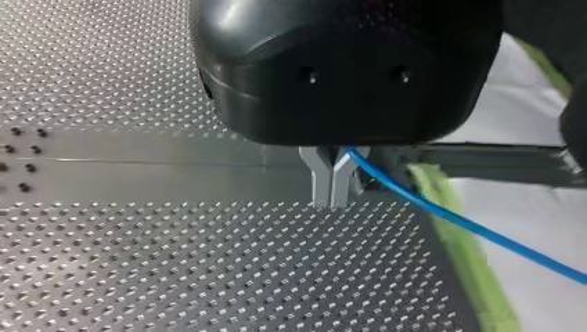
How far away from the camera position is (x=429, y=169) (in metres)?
0.637

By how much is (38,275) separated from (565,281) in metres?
0.630

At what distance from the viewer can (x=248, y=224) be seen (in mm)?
515

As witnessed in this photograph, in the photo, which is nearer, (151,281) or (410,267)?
(151,281)

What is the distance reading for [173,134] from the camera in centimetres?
58.8

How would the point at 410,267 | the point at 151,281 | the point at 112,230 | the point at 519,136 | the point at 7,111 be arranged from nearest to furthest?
1. the point at 151,281
2. the point at 112,230
3. the point at 410,267
4. the point at 7,111
5. the point at 519,136

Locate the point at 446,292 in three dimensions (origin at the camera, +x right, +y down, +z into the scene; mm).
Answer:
(177, 136, 505)

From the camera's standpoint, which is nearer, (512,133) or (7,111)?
(7,111)

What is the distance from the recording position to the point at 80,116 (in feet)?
1.895

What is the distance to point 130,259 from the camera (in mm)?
459

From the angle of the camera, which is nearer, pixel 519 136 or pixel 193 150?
pixel 193 150

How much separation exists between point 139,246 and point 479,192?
0.474 meters

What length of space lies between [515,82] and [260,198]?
63.3cm

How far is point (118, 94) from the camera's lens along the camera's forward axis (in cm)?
61.9

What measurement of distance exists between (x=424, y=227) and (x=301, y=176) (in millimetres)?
180

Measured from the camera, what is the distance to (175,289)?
0.445m

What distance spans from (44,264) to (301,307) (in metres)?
0.271

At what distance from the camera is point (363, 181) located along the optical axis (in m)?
0.592

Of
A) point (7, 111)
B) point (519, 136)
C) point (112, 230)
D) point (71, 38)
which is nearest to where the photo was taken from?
point (112, 230)

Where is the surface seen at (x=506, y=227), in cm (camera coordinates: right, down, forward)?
(29.2, 6.8, 59.5)

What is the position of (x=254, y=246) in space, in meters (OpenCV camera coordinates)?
(-0.052, 0.080, 0.497)

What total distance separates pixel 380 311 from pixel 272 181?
215 millimetres

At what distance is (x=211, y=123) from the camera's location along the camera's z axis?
617mm
